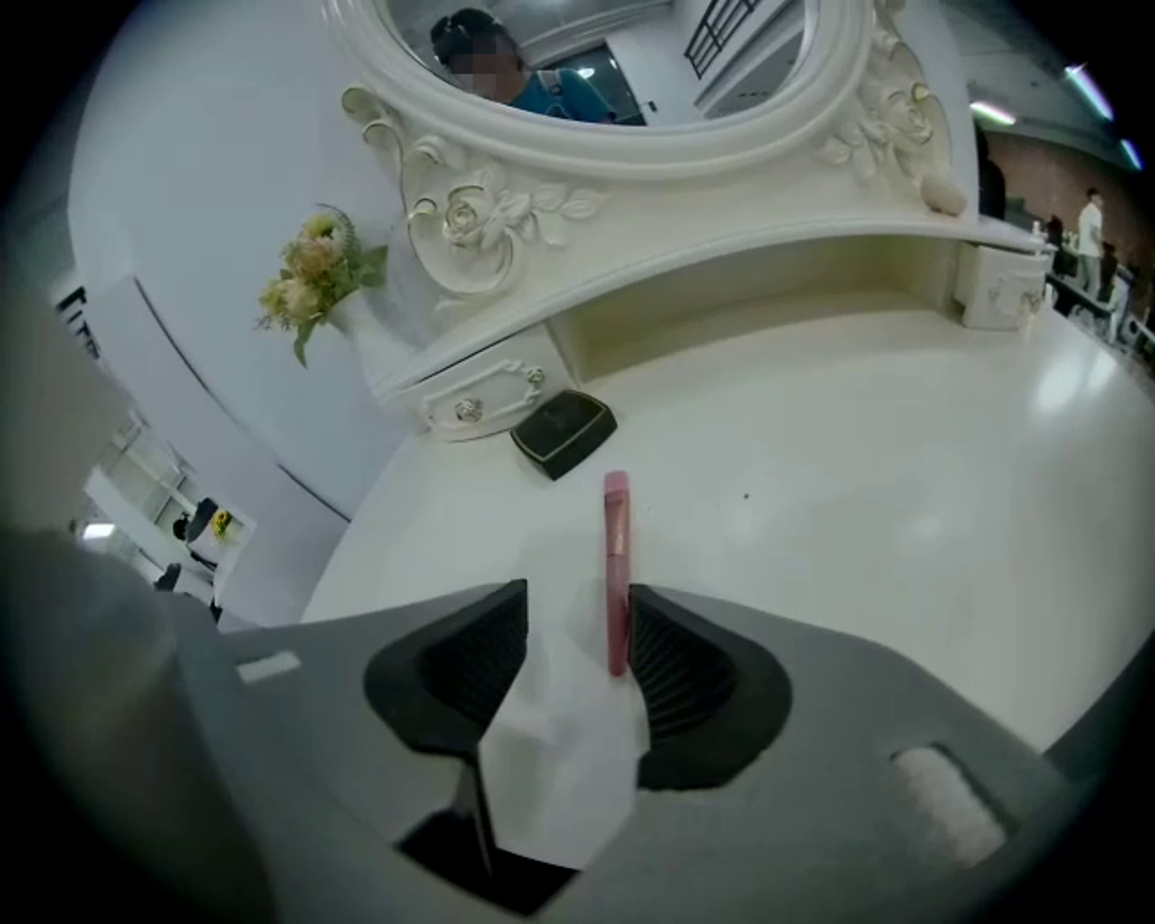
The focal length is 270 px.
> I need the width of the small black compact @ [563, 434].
6.5cm
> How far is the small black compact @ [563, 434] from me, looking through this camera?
18.7cm
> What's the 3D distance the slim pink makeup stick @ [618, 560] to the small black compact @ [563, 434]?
9.5cm
